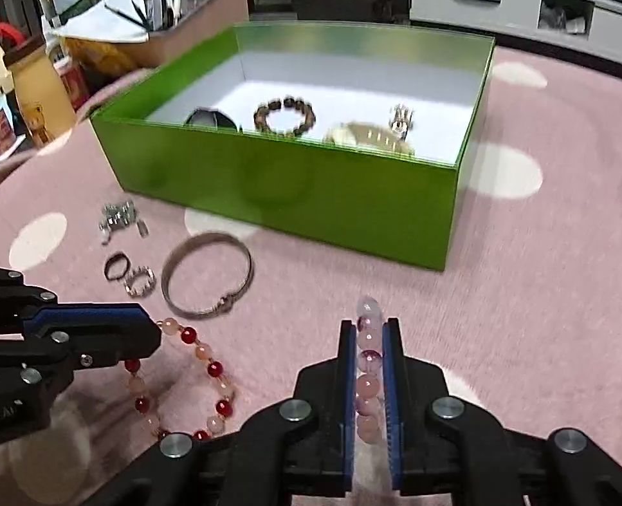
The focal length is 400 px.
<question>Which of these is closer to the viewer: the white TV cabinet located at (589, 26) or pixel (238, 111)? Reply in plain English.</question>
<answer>The nearer one is pixel (238, 111).</answer>
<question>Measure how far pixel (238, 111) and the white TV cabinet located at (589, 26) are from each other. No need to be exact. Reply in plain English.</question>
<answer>That's roughly 1706 mm.</answer>
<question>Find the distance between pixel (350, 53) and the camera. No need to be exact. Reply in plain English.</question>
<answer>About 350 mm.</answer>
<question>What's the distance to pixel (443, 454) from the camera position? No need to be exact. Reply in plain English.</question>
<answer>63 mm or so.</answer>
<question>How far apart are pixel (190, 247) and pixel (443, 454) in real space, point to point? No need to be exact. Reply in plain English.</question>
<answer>227 mm</answer>
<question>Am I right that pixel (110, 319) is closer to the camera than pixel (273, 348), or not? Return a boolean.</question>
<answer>True</answer>
